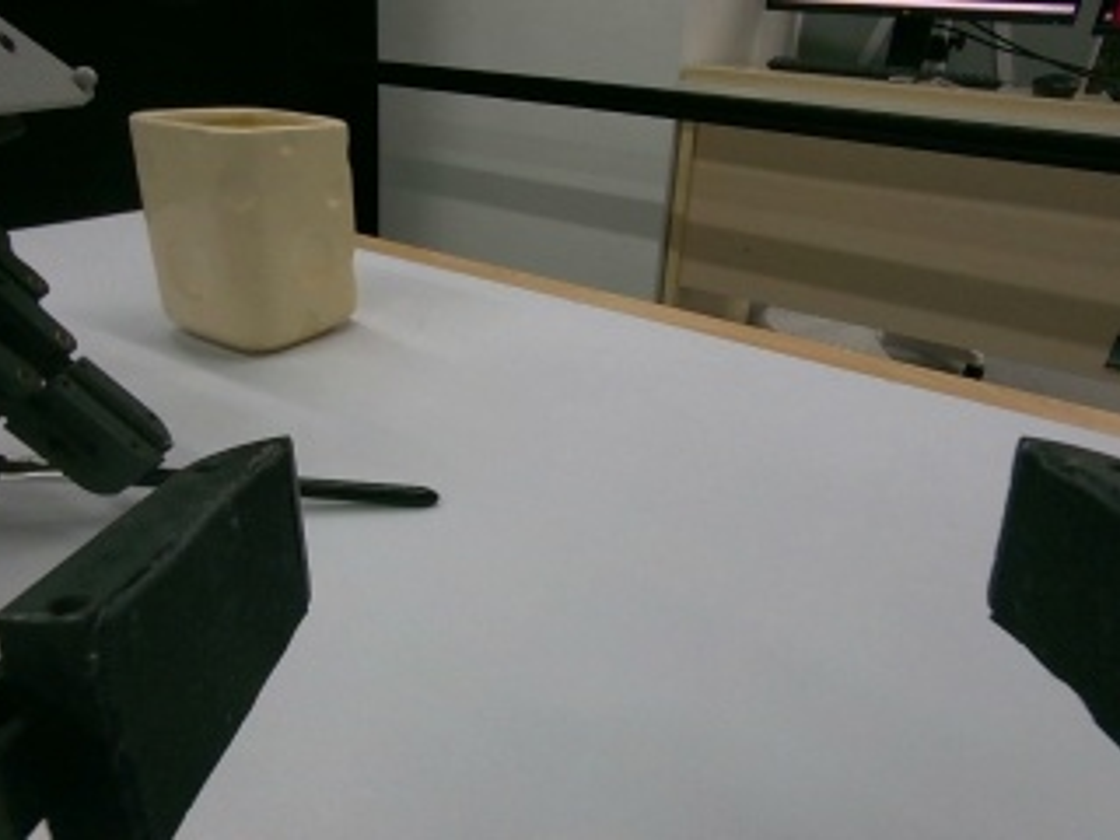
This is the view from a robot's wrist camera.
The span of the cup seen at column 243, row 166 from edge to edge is 9.7 cm.
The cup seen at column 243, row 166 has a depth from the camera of 34.0 cm.
